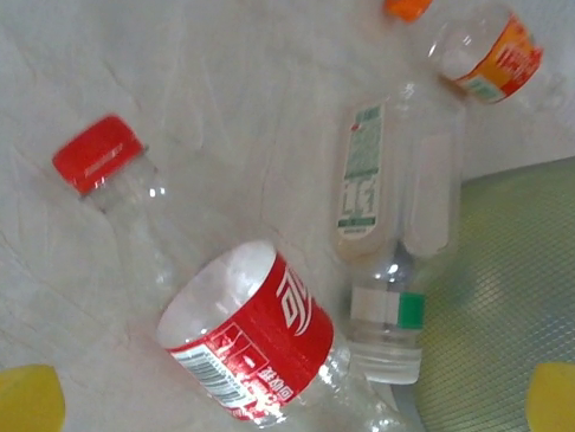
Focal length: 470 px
Could a small rightward step, from the camera's view, help line the gripper up with the red cap located at (105, 146)? Return JSON.
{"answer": "no"}
Someone who gets it wrong says the red cap located at (105, 146) is on which side of the gripper in the camera view, left or right? Return JSON.
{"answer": "right"}
